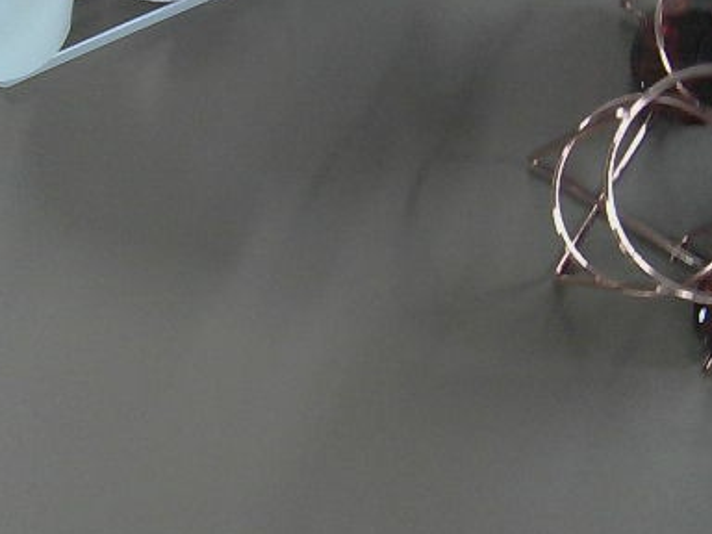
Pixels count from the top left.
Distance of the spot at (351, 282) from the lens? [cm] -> roughly 38.6 cm
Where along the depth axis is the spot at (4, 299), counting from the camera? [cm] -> roughly 37.6 cm
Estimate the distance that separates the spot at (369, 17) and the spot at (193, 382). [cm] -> roughly 18.0 cm
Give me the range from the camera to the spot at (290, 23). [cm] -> roughly 37.9 cm
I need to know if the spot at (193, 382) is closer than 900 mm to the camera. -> yes
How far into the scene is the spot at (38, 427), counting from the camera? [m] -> roughly 0.380 m
